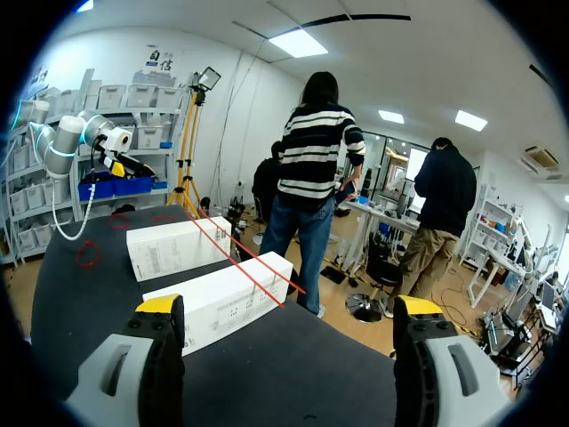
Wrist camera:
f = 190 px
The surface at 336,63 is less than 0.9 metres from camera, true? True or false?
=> False.
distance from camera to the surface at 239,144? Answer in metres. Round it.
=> 2.7
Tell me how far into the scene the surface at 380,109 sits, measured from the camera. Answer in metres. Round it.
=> 3.5
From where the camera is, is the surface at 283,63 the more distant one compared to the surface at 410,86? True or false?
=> True.
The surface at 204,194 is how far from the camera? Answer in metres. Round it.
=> 2.6
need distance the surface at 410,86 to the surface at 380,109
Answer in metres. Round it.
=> 1.6
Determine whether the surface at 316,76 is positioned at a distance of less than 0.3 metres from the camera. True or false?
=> False.
